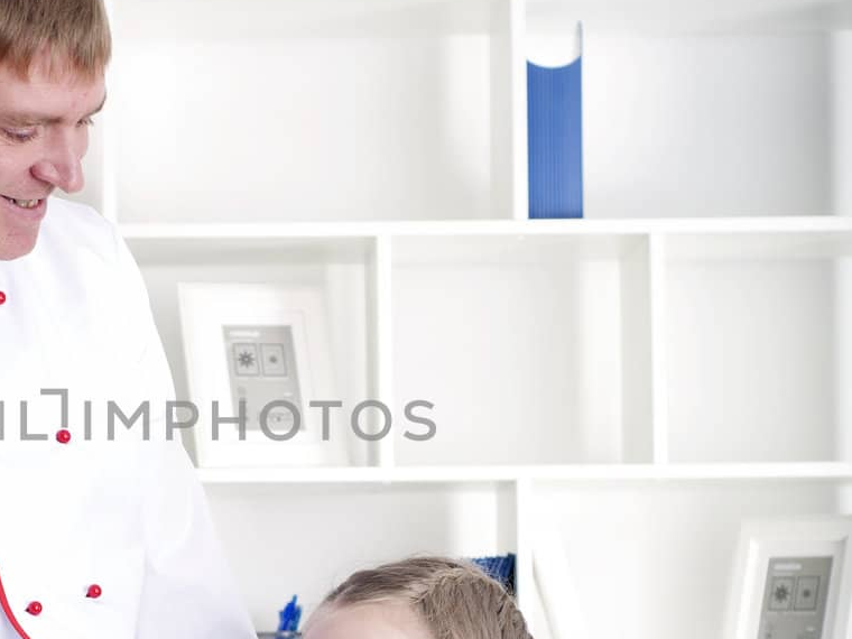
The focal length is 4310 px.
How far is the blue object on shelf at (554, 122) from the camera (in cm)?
384.0
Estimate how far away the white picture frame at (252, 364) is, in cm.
388.5
